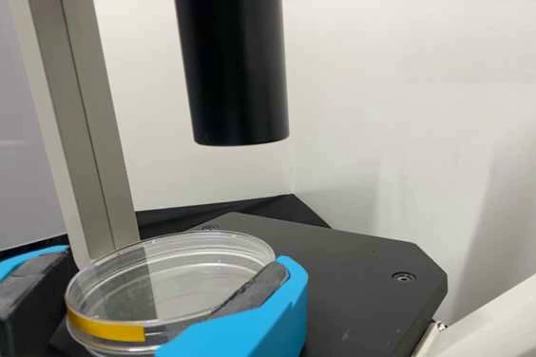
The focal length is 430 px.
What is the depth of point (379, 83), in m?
0.592
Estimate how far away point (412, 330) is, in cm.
18.7
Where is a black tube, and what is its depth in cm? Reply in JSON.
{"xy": [231, 38], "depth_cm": 18.0}
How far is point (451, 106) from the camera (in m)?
0.440
